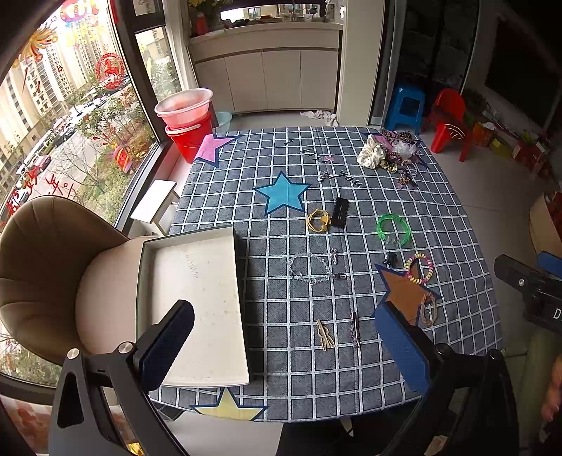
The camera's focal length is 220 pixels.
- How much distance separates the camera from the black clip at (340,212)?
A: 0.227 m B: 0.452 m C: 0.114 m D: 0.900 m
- B
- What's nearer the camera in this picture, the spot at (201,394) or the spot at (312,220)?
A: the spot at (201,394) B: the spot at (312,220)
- A
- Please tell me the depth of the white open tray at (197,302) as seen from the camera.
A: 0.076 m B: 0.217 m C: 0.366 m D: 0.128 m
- C
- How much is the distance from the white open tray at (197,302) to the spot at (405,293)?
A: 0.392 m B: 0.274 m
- A
